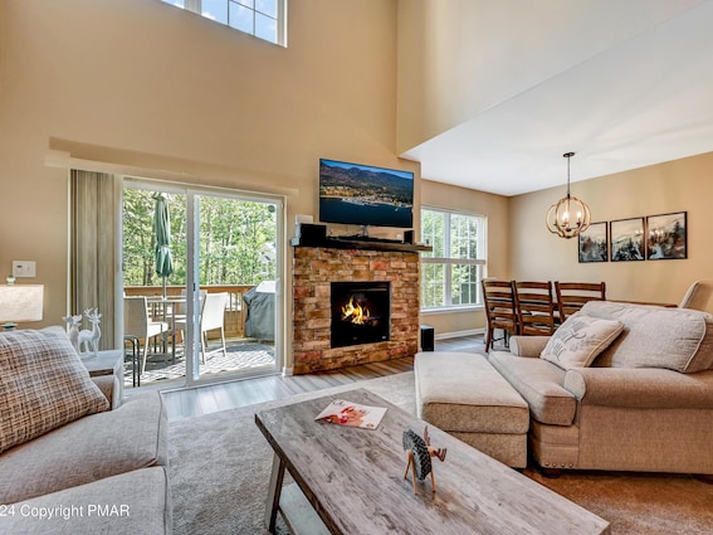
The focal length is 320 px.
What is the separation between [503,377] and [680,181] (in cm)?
411

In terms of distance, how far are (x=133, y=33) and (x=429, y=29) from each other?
3.05m

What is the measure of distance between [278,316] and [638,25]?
12.2 ft

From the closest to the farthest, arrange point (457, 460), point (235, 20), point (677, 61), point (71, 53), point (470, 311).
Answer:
point (457, 460), point (677, 61), point (71, 53), point (235, 20), point (470, 311)

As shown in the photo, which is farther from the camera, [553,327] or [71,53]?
[553,327]

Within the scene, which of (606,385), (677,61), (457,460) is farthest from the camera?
(677,61)

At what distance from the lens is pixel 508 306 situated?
3.90 meters

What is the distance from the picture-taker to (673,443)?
154cm

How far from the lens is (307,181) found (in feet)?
12.0

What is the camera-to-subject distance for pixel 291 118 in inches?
141

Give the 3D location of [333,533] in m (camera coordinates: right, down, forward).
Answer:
(-0.06, 0.68, 0.83)

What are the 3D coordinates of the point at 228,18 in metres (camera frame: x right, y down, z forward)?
(-1.32, -2.58, 3.43)

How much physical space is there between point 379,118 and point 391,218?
4.24 ft

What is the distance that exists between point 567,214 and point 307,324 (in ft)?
11.0

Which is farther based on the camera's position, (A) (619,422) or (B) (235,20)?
(B) (235,20)

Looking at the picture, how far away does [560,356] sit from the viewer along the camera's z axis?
6.84 feet

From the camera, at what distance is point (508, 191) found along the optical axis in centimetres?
579

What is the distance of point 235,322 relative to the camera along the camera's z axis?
3635 millimetres

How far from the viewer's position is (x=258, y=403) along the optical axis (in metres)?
2.75

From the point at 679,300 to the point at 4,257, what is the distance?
6886mm

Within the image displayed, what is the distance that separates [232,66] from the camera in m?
3.32

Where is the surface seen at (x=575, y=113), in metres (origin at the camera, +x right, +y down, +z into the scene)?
(2.08, -1.46, 2.97)

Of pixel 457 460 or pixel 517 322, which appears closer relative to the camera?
pixel 457 460
